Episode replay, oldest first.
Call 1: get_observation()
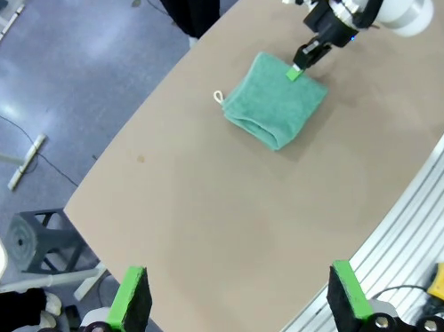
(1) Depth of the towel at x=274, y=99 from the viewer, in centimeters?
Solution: 66.7
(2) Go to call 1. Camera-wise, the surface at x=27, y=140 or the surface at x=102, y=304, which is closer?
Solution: surface at x=102, y=304
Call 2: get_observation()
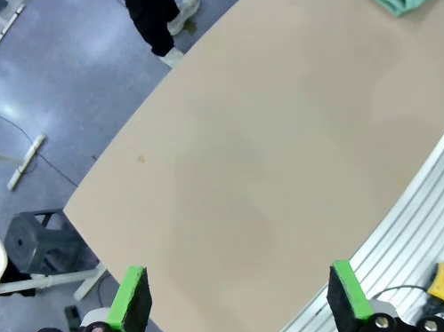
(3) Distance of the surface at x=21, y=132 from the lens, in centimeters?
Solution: 211.5
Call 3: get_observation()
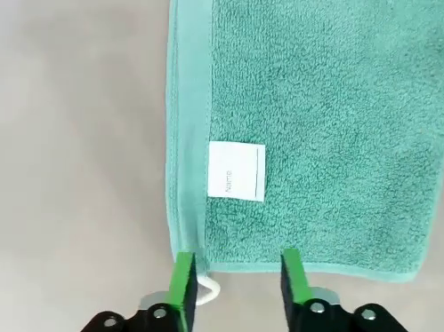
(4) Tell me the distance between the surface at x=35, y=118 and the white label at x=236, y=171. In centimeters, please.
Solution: 12.8
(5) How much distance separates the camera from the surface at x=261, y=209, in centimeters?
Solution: 18.7
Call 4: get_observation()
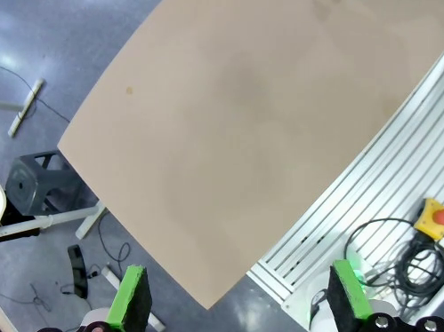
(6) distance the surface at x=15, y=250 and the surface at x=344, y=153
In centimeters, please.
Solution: 243.2
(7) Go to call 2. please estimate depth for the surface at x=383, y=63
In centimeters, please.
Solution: 64.5
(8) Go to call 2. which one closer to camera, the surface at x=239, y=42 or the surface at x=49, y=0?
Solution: surface at x=239, y=42
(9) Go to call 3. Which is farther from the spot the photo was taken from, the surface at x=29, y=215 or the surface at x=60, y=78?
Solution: surface at x=29, y=215
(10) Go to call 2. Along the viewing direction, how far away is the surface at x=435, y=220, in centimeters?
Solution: 67.2
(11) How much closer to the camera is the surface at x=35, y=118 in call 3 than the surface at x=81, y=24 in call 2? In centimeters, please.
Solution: 197.9
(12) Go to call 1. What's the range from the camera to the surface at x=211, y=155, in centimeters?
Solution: 71.3
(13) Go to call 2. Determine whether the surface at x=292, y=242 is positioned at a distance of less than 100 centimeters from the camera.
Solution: yes
